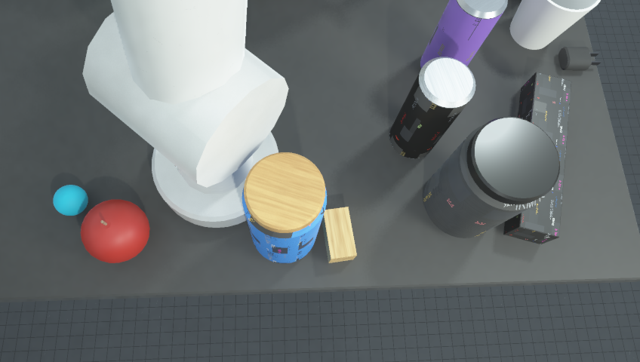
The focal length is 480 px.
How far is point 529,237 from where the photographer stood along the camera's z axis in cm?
51.4

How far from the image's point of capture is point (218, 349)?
135.2cm

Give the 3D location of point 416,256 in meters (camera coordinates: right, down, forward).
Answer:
(0.104, 0.082, 0.513)

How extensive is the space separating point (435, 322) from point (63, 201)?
46.94 inches

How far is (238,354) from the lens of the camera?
1352 mm

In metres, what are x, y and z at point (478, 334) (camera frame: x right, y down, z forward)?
(0.474, 0.458, 1.419)

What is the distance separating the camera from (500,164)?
0.401m

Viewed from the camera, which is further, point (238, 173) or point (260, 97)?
point (238, 173)

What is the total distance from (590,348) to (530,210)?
120.2cm

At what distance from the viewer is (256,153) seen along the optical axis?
500mm

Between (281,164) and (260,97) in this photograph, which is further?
(281,164)

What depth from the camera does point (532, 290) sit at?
147.4 cm

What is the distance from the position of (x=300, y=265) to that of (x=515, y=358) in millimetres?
1167

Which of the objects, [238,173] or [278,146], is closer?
[238,173]

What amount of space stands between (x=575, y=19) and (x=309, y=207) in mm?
406

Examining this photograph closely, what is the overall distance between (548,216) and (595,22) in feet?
5.542

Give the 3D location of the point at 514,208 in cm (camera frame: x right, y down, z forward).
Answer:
(16.7, 2.4, 40.9)

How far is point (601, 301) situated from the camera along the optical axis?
147.9cm

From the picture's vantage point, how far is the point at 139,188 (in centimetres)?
51.5

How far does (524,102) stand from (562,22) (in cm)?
9.7

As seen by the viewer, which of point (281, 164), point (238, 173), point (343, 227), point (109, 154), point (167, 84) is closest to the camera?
point (167, 84)

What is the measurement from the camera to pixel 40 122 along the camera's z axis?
530 mm

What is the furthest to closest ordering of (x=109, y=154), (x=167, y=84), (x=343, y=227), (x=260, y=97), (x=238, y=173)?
(x=109, y=154) → (x=343, y=227) → (x=238, y=173) → (x=260, y=97) → (x=167, y=84)
